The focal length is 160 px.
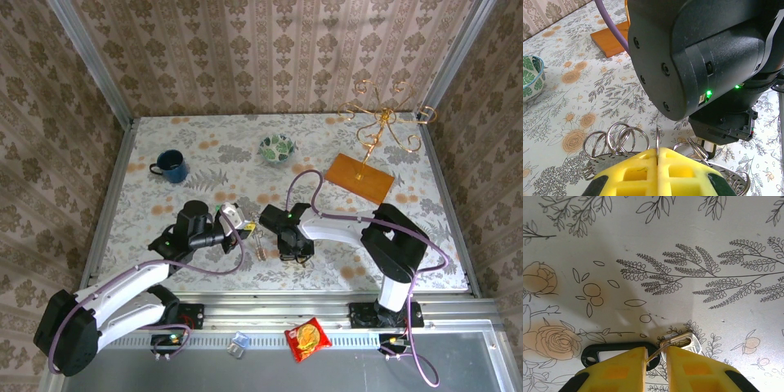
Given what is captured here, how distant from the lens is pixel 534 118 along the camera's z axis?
0.989 feet

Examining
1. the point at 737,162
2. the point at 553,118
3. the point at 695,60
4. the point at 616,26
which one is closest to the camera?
the point at 695,60

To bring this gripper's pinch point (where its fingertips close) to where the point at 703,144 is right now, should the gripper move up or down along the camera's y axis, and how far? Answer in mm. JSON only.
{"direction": "down", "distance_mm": 37}

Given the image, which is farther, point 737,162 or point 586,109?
point 586,109

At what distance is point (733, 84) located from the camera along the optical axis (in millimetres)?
82

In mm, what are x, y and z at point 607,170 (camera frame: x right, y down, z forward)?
(-21, 31, 68)

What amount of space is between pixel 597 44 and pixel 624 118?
25.3 centimetres

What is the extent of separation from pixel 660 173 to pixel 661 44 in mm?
52

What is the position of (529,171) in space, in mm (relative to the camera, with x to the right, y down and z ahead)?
(-190, 111, 238)

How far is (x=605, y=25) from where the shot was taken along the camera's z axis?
1.749ft

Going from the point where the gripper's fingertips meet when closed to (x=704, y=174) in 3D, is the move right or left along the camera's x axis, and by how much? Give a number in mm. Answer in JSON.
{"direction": "right", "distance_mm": 18}

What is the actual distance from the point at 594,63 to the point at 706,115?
1.093ft

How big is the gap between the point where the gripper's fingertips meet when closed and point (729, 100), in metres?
0.098

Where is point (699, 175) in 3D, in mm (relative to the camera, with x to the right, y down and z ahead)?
(18, 31, 62)

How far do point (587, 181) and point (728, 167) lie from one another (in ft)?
0.663

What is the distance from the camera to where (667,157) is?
0.268 ft

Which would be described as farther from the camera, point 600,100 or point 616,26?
point 616,26

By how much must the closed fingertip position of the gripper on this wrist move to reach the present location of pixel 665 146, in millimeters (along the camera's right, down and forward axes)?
(14, 41, 157)

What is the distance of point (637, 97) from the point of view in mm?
319

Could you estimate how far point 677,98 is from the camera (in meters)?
0.075

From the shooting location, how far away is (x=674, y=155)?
0.080m

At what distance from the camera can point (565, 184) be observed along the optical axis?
0.223m

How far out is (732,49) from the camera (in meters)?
0.069

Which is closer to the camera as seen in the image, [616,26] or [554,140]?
[554,140]

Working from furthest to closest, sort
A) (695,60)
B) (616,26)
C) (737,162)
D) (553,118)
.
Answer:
(616,26), (553,118), (737,162), (695,60)

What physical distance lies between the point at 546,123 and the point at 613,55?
0.721ft

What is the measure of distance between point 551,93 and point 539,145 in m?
0.123
